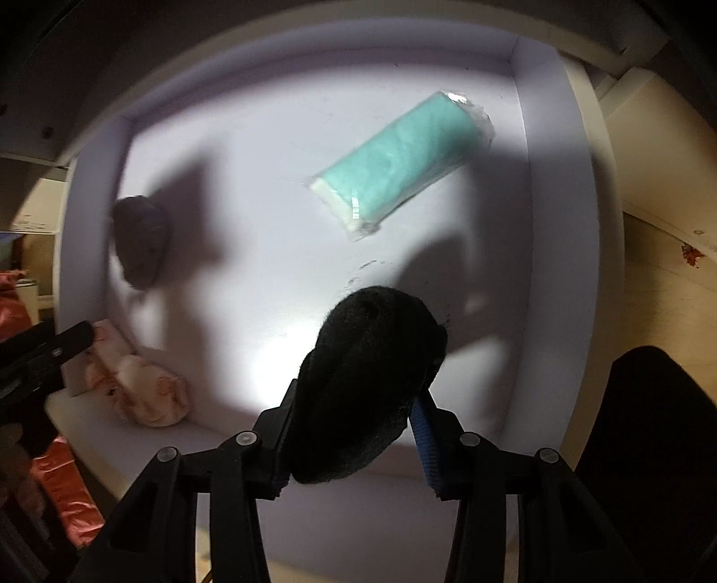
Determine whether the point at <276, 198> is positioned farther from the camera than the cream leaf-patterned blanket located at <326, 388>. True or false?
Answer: No cream leaf-patterned blanket in view, so I can't say.
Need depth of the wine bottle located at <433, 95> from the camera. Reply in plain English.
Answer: This photo doesn't show any wine bottle.
What distance is the point at <238, 302> from the camera at? Reply in plain English.
Answer: From the viewpoint of this photo, the point at <238, 302> is 23.4 cm away.
Taking depth into account, what's the distance between the point at <199, 176> and the fuzzy black sock located at <368, 386>? Reply in plain English.
Answer: The 3D distance between the point at <199, 176> and the fuzzy black sock located at <368, 386> comes to 27.7 cm.
